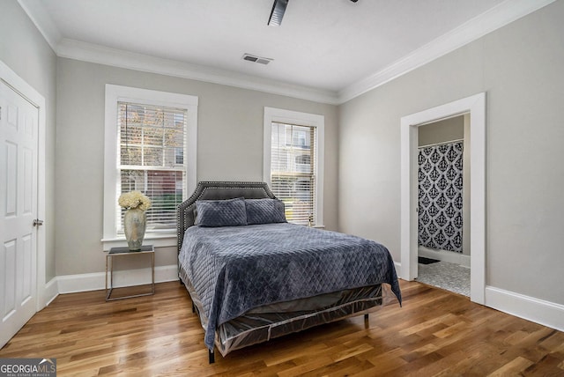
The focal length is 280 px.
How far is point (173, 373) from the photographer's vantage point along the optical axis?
182 centimetres

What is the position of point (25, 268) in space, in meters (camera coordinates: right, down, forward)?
(-2.36, 0.73, 2.54)

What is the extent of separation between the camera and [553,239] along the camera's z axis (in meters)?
2.45

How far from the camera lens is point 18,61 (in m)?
2.40

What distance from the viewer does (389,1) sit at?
8.55 feet

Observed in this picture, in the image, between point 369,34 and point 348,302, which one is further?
point 369,34

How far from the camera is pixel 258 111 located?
4.43m

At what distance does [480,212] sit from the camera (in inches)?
116

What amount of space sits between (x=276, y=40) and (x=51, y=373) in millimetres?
3629

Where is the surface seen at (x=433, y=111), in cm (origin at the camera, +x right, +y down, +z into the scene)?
(189, -96, 346)

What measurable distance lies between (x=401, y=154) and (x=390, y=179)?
1.28 ft

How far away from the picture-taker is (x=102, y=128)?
3508 mm

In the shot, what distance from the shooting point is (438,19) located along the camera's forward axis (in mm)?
2906

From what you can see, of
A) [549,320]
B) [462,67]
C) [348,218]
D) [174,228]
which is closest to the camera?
[549,320]

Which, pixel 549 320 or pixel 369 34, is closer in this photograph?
pixel 549 320

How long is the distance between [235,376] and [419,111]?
3.59m

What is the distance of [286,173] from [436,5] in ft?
9.55

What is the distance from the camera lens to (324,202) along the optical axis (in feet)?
16.4

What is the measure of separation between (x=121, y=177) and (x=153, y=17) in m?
1.96

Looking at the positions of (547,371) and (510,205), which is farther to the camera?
(510,205)

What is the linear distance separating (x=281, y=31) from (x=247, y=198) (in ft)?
7.34

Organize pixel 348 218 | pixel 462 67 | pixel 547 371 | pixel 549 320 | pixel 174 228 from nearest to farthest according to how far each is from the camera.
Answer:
pixel 547 371
pixel 549 320
pixel 462 67
pixel 174 228
pixel 348 218

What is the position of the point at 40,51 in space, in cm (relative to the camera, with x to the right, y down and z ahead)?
(-249, -141, 286)
